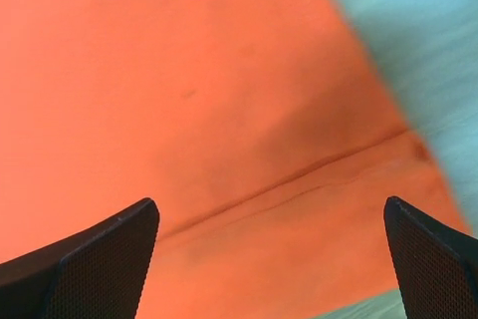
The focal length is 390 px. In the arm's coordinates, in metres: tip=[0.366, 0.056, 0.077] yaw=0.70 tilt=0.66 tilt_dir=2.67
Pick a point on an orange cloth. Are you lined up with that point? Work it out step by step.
Orange cloth: at (169, 58)
Where the gripper would land if lowered vertically: (307, 161)
Offset right in the picture ≈ -0.075 m
Offset up in the picture ≈ 0.054 m
Picture right, in the arm's axes = (cos(yaw), sin(yaw)) = (cos(0.70), sin(0.70)) = (0.765, 0.644)
Picture up, in the arm's axes = (-sin(yaw), cos(yaw)) = (-0.644, 0.765)
Move = offset right × picture right + offset up × picture up = -0.075 × (0.765, 0.644) + 0.054 × (-0.644, 0.765) = (-0.092, -0.007) m
Goal = tip + move = (0.366, 0.056) + (-0.092, -0.007) = (0.274, 0.049) m
Length of the move = √((-0.092)² + (-0.007)²) = 0.092 m
Lined up (within 0.02 m)? 0.092 ≥ 0.02, so no
